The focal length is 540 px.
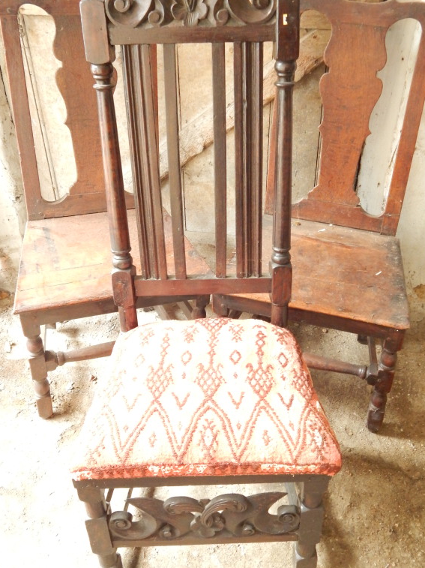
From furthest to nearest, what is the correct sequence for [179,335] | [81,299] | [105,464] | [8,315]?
[8,315] → [81,299] → [179,335] → [105,464]

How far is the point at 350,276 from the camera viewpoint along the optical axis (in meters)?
1.63

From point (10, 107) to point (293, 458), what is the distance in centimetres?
169

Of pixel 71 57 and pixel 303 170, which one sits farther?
pixel 303 170

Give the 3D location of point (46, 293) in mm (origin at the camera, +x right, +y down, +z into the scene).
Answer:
(-484, 25, 1583)

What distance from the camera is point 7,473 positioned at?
1723 mm

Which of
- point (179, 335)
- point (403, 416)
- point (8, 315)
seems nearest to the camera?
point (179, 335)

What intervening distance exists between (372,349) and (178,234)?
2.90 feet

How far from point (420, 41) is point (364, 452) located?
1267 mm

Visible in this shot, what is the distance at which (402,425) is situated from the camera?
6.00ft

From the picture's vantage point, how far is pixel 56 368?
1948mm

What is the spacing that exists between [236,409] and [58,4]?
1.27m

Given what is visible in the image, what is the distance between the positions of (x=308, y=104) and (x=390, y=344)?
0.99 meters

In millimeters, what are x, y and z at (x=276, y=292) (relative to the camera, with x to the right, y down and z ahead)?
(157, 20, 1306)

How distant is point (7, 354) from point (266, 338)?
1.29 metres

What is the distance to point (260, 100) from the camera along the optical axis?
1.13 metres

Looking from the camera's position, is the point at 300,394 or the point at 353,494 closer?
the point at 300,394

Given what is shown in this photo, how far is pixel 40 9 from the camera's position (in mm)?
1793

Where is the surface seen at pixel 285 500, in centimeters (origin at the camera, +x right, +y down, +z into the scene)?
(22, 65, 164)

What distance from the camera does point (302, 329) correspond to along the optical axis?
223 cm

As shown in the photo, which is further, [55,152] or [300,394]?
[55,152]

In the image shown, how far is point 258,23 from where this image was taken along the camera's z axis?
1.08m

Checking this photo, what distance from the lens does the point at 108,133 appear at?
1153 mm
